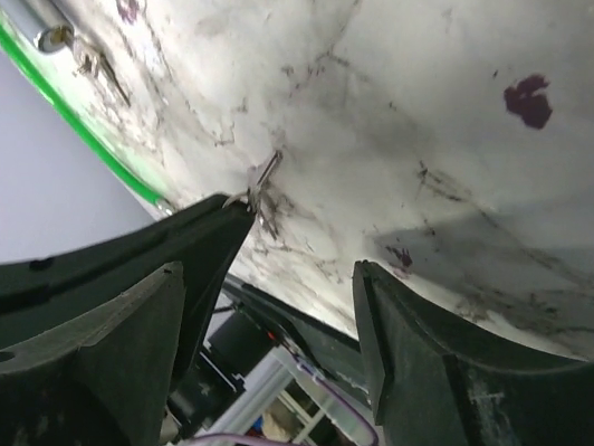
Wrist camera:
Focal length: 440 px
The segment joining the surface at 306,331 and the surface at 434,68 has a length of 34 cm.
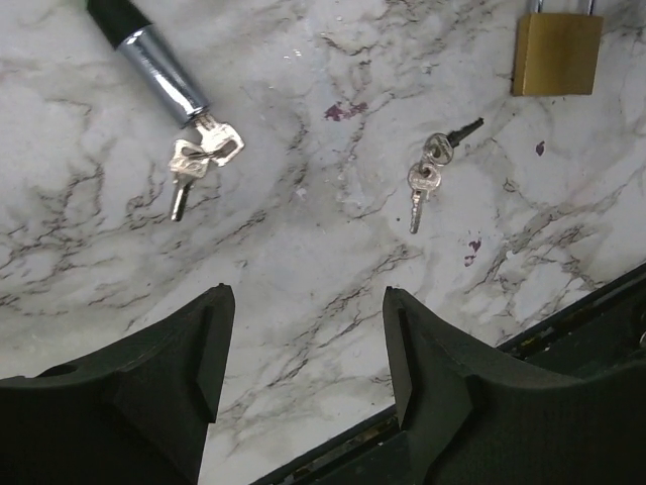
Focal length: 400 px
The segment joining the surface at 556,20 and the surface at 146,323 has a length of 29 cm.
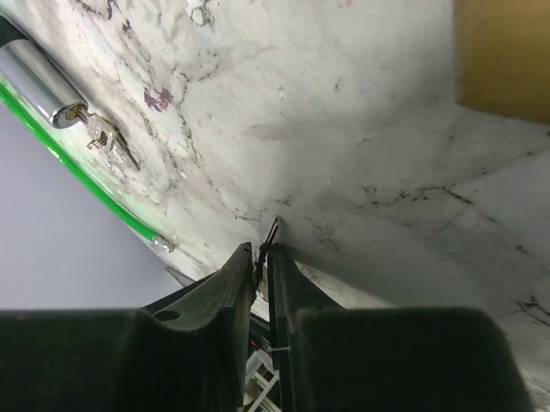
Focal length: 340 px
The segment joining the surface at 93,224 and the surface at 291,183 has a length of 63 cm.
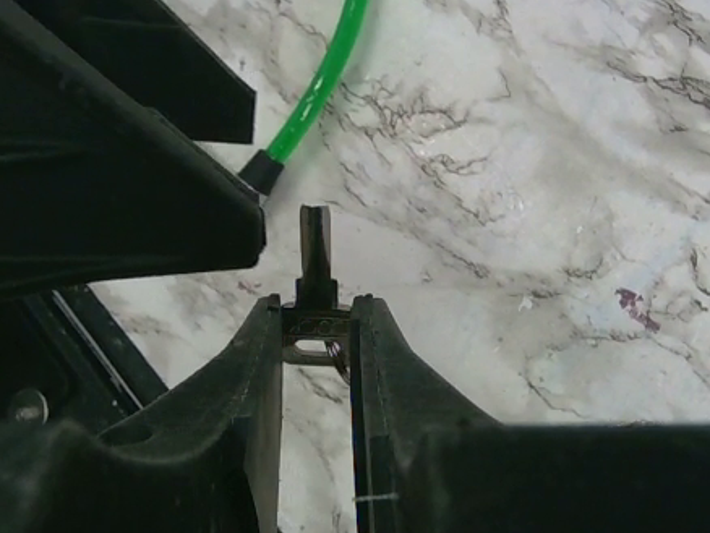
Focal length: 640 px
The segment joining the surface at 187,436 and the surface at 391,209 has a length of 27 cm.
